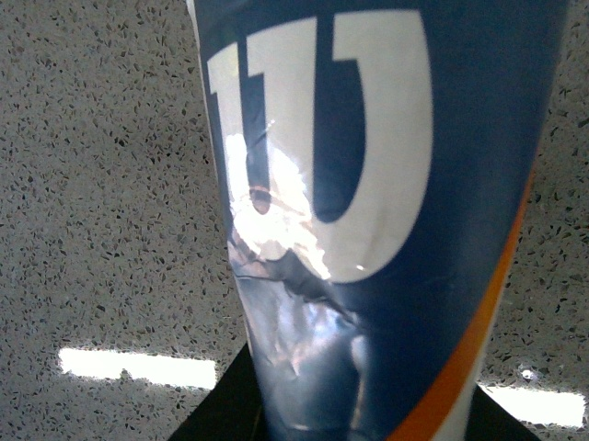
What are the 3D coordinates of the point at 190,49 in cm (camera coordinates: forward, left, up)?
(13.9, 4.0, 6.7)

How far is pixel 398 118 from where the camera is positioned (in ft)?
0.186

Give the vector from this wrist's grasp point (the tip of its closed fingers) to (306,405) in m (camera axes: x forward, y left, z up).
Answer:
(-0.039, 0.006, -0.008)

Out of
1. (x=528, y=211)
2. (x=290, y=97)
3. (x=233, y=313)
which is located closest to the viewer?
(x=290, y=97)

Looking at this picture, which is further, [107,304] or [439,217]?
[107,304]

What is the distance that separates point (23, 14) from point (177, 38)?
2.90 inches

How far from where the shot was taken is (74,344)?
16.8 centimetres

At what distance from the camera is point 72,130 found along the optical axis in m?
0.154

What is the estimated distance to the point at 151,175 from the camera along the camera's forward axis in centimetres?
14.9

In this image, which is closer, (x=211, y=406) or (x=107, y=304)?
(x=211, y=406)

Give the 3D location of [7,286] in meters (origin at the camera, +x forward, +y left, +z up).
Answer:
(0.172, 0.136, -0.029)

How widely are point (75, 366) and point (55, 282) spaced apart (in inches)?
1.59

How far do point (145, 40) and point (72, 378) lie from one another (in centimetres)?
15.5

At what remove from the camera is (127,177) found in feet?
0.496

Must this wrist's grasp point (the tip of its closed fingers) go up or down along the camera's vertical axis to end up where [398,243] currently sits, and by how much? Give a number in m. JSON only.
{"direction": "up", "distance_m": 0.020}

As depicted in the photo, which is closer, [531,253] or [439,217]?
[439,217]

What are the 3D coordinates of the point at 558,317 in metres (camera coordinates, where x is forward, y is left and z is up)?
(0.121, -0.088, -0.031)

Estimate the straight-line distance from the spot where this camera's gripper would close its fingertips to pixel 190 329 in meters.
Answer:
0.077

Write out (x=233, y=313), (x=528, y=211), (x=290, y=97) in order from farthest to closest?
(x=233, y=313)
(x=528, y=211)
(x=290, y=97)

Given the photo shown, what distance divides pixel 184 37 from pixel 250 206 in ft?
0.351

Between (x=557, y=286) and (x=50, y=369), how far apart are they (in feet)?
0.707

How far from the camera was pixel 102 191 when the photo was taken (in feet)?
0.507

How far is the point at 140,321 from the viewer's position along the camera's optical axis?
15.8 centimetres

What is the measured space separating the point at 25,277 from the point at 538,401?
21.8 cm

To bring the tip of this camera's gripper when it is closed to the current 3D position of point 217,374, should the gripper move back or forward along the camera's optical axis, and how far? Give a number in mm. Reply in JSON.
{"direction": "forward", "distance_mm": 53}

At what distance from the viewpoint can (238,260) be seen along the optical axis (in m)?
0.067

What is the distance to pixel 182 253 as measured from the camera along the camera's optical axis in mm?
149
